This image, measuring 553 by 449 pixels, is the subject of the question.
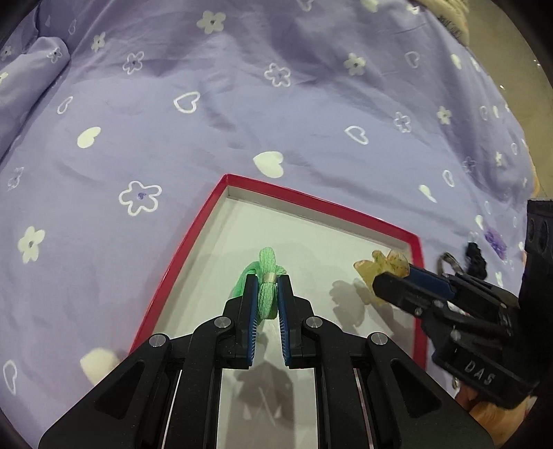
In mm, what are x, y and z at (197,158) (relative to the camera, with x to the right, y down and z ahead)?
(-74, -74, 211)

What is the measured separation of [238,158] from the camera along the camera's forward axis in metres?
0.23

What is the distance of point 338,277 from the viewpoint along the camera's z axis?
0.592 feet

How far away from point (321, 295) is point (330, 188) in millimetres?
123

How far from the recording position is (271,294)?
119 millimetres

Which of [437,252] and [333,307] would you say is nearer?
[333,307]

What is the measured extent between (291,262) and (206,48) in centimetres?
31.6

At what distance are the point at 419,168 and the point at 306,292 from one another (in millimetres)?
292

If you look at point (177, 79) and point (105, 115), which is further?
point (177, 79)

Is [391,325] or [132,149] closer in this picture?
[391,325]

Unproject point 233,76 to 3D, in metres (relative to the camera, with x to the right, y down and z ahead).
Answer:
(-0.046, -0.211, 0.243)

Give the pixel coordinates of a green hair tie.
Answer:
[268,276]

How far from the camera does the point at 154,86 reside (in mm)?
229

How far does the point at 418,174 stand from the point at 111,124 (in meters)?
0.46

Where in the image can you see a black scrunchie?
[475, 254]

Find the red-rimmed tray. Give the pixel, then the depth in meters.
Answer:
(419, 253), 0.178 meters

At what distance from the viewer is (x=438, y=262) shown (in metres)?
0.21

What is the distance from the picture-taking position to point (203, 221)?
6.69 inches

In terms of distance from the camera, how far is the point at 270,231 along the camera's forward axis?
0.20 m

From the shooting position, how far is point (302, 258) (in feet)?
0.61
